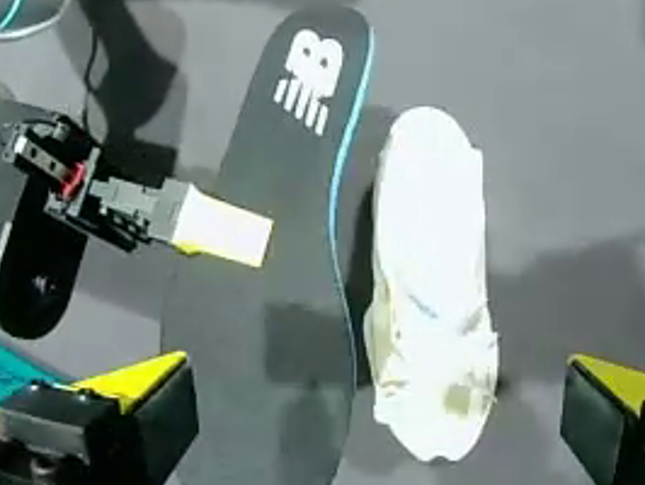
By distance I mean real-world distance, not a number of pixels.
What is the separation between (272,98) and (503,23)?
339 mm

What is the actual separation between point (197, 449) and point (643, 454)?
0.607 ft

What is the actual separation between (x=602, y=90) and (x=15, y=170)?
49.0 cm

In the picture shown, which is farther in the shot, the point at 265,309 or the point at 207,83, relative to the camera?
the point at 207,83

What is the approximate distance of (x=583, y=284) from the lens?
0.42 meters

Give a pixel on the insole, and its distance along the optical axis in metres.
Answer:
(280,326), 0.214 metres

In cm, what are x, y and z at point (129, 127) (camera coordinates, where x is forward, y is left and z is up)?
(55.2, 22.5, 12.5)

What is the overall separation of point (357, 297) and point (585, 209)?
0.23 m

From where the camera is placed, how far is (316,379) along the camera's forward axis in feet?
0.67

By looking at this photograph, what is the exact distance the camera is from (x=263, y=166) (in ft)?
0.77

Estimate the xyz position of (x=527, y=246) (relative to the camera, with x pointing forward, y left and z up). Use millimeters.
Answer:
(438, -184, -6)

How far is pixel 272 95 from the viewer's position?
244mm

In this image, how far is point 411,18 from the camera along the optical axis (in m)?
0.49

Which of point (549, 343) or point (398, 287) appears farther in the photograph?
point (549, 343)

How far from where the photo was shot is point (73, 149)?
0.21 m

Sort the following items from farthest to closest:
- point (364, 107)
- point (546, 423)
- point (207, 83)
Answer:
point (207, 83)
point (364, 107)
point (546, 423)

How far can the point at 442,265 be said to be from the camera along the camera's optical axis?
1.158 ft

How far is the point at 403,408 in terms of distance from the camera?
1.264 feet
